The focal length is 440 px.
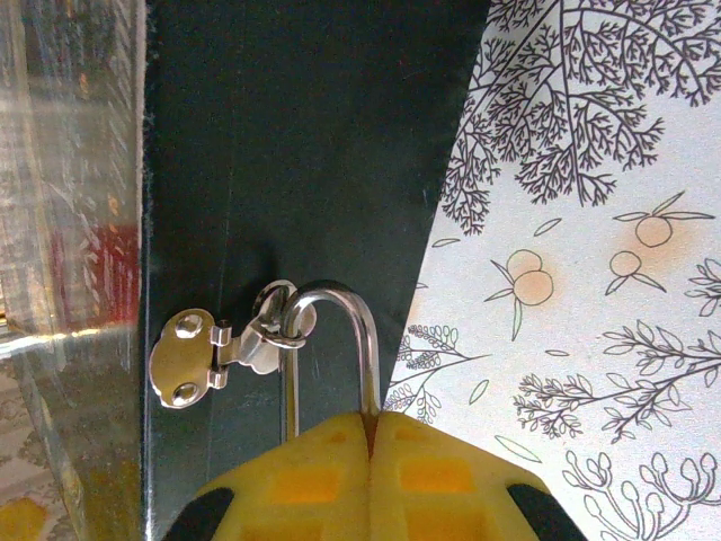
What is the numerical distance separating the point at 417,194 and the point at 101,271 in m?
0.081

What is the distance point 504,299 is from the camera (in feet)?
0.399

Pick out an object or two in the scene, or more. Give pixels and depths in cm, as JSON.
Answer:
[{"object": "box", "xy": [294, 135], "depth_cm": 8.8}]

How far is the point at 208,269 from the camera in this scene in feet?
0.273

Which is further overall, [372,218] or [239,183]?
[372,218]

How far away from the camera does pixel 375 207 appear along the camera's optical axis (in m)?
0.116

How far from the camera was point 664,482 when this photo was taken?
0.329ft

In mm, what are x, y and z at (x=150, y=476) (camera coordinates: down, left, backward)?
(43, 44, -91)

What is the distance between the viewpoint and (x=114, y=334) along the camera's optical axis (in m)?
0.090

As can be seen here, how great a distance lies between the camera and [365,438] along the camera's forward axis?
0.079 m

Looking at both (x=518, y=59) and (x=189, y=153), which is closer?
(x=189, y=153)

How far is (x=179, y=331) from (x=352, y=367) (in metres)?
0.063

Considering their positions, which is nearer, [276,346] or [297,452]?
[297,452]

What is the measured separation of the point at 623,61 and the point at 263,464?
0.108m

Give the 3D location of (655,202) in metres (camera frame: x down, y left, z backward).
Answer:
(-0.015, -0.063, -0.093)

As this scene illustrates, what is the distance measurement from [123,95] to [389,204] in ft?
0.226

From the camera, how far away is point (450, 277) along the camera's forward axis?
0.133m

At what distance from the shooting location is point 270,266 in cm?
9.5
